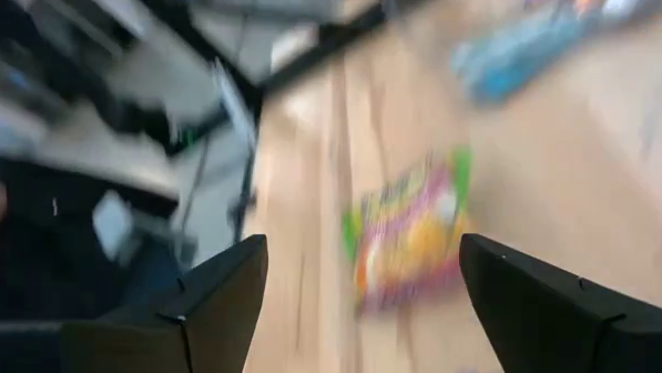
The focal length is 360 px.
If you stretched a string from the spot at pixel (x=0, y=275) straight to the packet at (x=407, y=234), how long would it be, in metres? Reply in plain English. -> Approximately 1.243 m.
how far between the spot at pixel (x=164, y=278) and the spot at pixel (x=487, y=300)
Give it in metres. Reply in plain English. -> I'd say 1.251 m.
The spot at pixel (x=0, y=275) further away than the packet at (x=407, y=234)? Return a boolean. -> True
